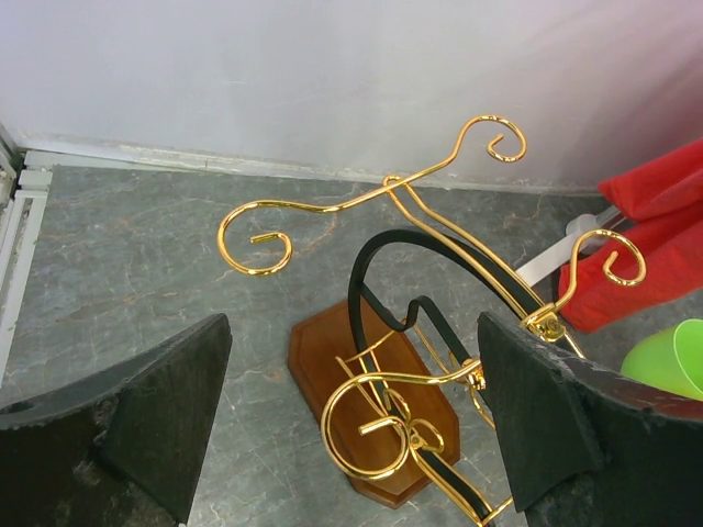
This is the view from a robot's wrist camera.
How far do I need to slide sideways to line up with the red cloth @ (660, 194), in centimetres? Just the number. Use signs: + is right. 31.8
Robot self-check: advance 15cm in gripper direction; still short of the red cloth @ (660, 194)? Yep
